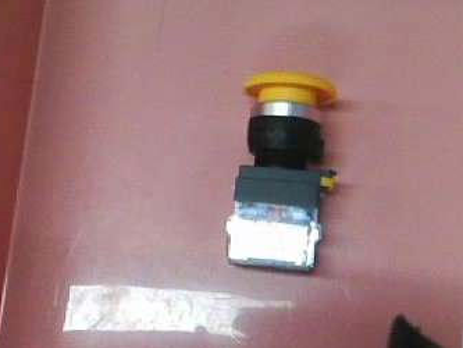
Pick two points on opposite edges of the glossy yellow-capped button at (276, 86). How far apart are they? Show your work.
Physical size ≈ 3.6 cm
Edges: (243, 84), (335, 90)
Size in pixels = sqrt((335 - 243)^2 + (90 - 84)^2) = 92 px
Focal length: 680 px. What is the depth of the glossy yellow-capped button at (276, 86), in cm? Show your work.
Distance = focal length * physical size / size in pixels = 680 * 3.6 / 92 = 26.6 cm
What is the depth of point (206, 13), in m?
0.321
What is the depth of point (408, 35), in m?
0.303
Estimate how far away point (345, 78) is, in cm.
30.5
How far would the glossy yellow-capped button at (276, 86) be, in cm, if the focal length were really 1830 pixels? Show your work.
Distance = focal length * physical size / size in pixels = 1830 * 3.6 / 92 = 71.6 cm
